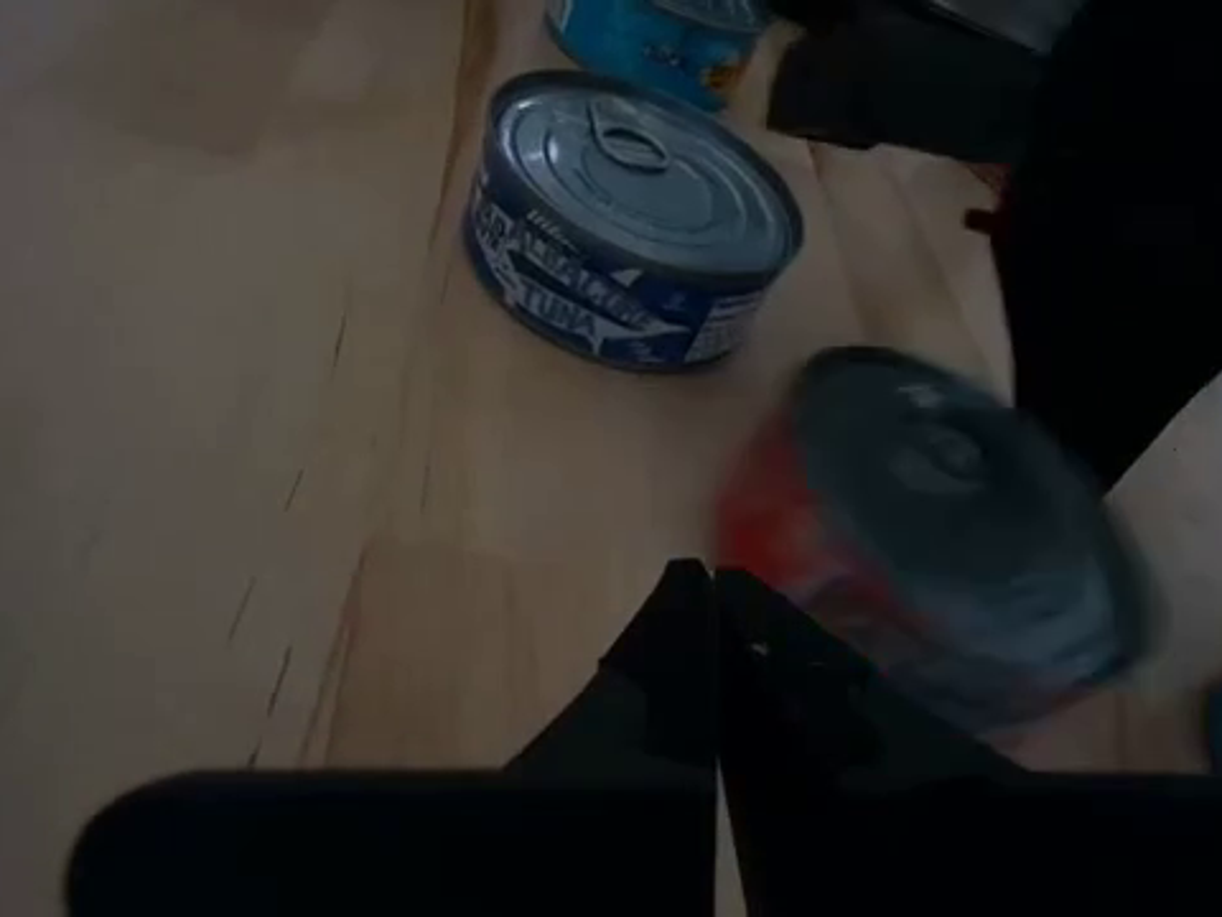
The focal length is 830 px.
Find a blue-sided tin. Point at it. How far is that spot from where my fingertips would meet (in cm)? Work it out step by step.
Where the fingertips would meet: pixel (726, 609), depth ≈ 11.0 cm
Blue-sided tin: pixel (630, 220), depth ≈ 19.1 cm
Ahead = object depth − fingertip depth = 19.1 − 11.0 = 8.1 cm
Right of the fingertips ≈ -1.5 cm
Down from the fingertips ≈ -7.6 cm
Straight-line distance = √(ahead² + right² + down²) = √(8.1² + (-1.5)² + (-7.6)²) = 11.2 cm
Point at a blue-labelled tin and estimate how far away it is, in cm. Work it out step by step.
Position in the image: (658, 42)
Edges: (568, 54), (749, 54)
Size in pixels = 749 − 568 = 181 px
Actual size ≈ 6.8 cm
Distance = focal length × actual size ÷ size in pixels = 830 × 6.8 ÷ 181 = 31.2 cm
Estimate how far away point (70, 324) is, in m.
0.15
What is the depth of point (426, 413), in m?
0.17
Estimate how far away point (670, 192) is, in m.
0.21
